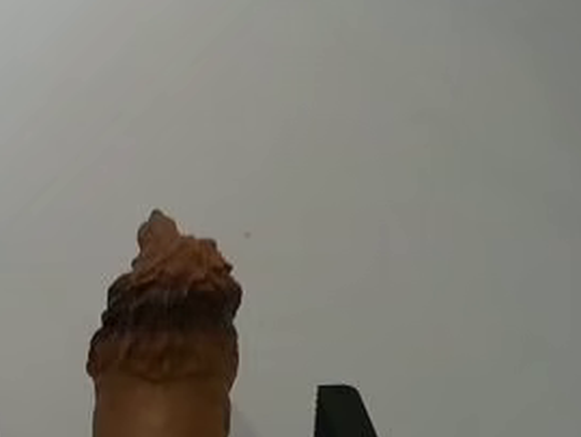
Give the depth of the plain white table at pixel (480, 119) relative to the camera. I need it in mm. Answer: 370 millimetres
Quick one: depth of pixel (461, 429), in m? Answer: 0.253 metres
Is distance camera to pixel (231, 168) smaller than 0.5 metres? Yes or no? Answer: yes
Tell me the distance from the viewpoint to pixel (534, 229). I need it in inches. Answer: 12.7 inches
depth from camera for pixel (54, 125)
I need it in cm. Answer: 33.3 centimetres
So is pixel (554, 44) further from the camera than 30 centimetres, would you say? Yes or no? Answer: yes
